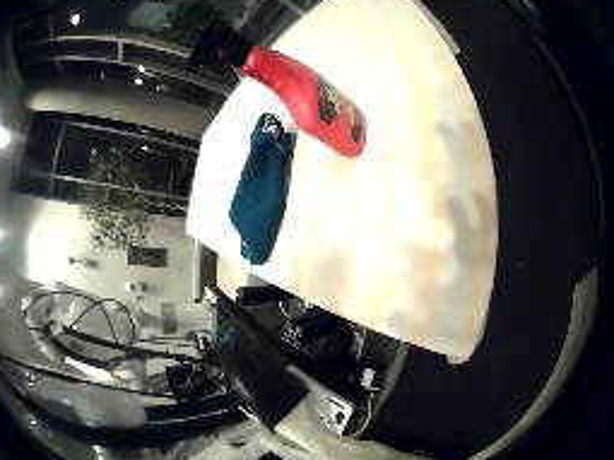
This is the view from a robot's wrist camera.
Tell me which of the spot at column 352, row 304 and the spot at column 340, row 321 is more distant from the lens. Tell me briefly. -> The spot at column 340, row 321 is the more distant one.
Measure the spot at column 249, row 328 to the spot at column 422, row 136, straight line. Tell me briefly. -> About 50.3 cm apart.
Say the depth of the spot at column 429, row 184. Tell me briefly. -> Estimated at 21.7 cm.
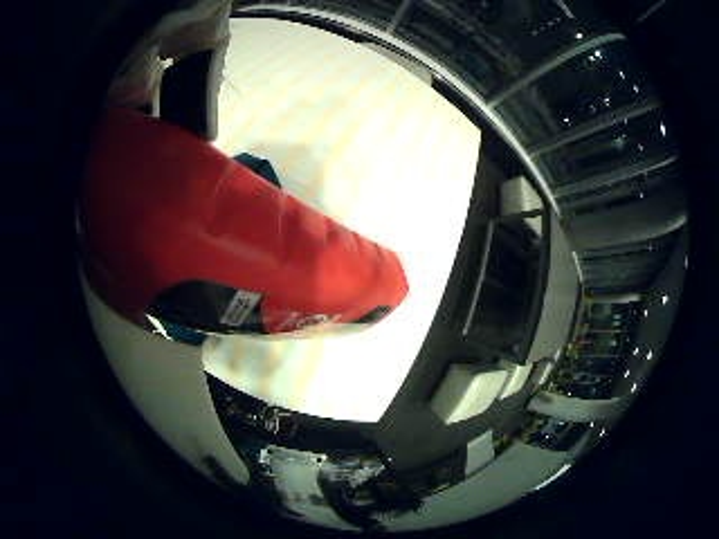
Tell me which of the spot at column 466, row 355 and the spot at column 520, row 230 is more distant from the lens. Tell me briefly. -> The spot at column 520, row 230 is the more distant one.
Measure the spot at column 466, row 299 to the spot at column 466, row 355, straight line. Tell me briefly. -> About 54.1 cm apart.
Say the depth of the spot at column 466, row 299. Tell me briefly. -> Estimated at 120.1 cm.
